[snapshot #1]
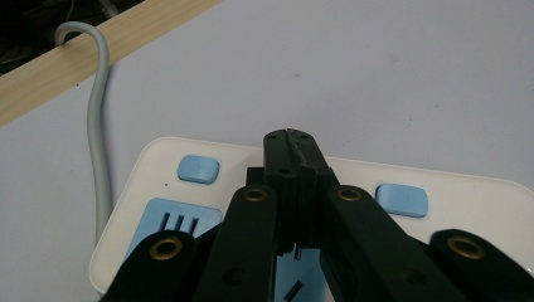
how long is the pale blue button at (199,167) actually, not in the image About 2 centimetres
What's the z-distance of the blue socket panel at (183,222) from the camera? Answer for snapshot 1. About 11 centimetres
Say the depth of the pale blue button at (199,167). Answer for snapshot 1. About 12 centimetres
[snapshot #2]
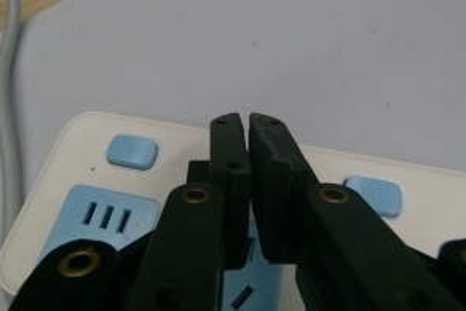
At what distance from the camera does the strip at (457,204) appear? About 11 centimetres
